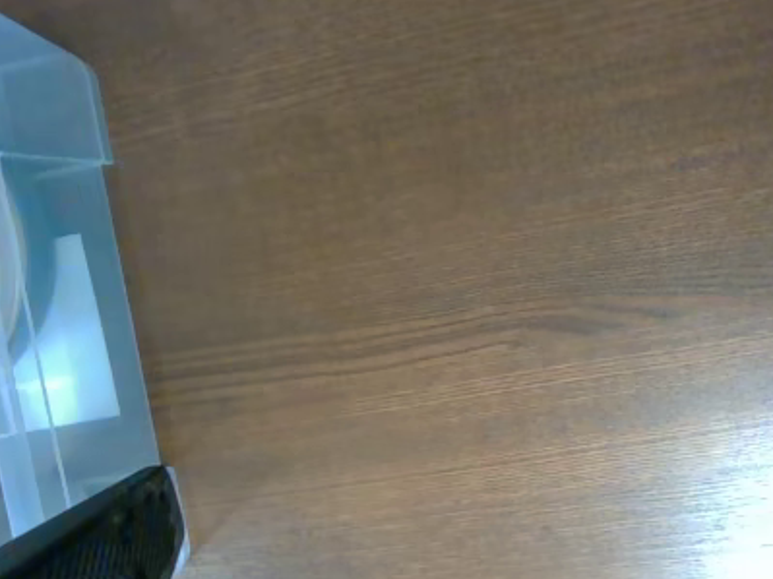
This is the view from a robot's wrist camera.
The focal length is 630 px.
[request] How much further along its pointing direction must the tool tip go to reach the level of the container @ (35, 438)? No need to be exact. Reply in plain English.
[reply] In the pointing direction, the distance still to close between the jaws and the container is 16cm.
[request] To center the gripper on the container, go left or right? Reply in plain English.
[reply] For alignment with the container, the direction of travel is left.
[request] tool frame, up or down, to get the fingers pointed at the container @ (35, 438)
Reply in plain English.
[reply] In the gripper's own frame, pointing straight at the container @ (35, 438) requires the gripper to move down.
